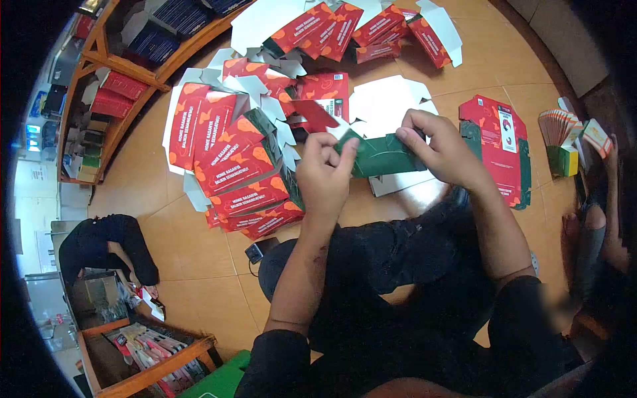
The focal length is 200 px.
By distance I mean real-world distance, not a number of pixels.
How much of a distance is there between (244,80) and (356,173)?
33.3cm

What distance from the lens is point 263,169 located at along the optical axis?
36.3cm

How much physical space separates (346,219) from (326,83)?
0.397m

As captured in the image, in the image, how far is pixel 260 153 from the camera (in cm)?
34.6

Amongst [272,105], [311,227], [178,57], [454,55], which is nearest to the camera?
[311,227]

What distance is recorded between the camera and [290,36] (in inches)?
13.42

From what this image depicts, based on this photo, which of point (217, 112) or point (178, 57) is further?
point (178, 57)

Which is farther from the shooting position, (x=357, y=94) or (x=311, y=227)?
(x=357, y=94)

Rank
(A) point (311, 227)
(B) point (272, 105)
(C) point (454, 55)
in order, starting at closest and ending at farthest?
1. (A) point (311, 227)
2. (B) point (272, 105)
3. (C) point (454, 55)

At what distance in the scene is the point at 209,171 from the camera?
352 millimetres

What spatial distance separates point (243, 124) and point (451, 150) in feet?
1.056

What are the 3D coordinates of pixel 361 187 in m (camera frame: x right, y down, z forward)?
(0.105, -0.040, 0.580)

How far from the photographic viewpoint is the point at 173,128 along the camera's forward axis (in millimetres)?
292

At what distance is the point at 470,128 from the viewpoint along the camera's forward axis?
486 mm

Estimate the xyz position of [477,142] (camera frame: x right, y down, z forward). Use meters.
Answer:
(0.473, -0.182, 0.485)

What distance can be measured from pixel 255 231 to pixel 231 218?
0.229 feet

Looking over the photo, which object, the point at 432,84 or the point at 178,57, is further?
the point at 178,57

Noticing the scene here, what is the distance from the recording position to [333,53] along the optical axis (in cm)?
42.2

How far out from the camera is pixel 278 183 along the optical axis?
380 millimetres

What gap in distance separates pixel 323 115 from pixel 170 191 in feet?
2.858

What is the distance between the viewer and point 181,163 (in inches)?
12.75

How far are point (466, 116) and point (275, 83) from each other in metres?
0.570

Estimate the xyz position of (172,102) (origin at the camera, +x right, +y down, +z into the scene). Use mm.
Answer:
(-399, -257, 372)
